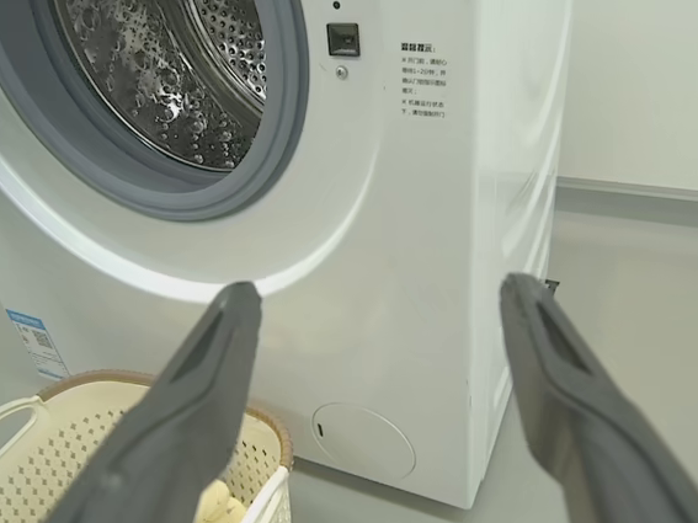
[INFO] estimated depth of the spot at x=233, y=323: 10.1 cm
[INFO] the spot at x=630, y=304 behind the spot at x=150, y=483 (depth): 78.8 cm
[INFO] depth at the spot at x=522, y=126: 48.8 cm
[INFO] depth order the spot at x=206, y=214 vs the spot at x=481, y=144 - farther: the spot at x=206, y=214
